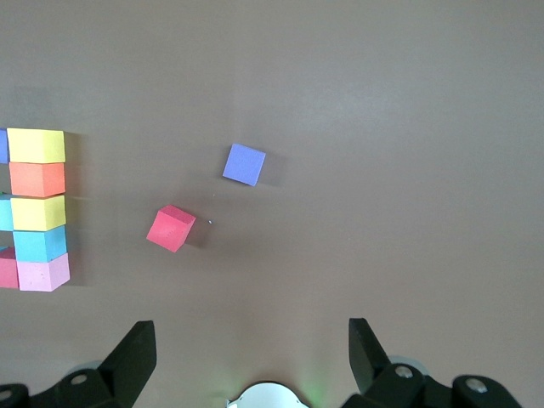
From the fingertips, the distance to the violet-looking cube at (244, 161) comes to 43.9 centimetres.
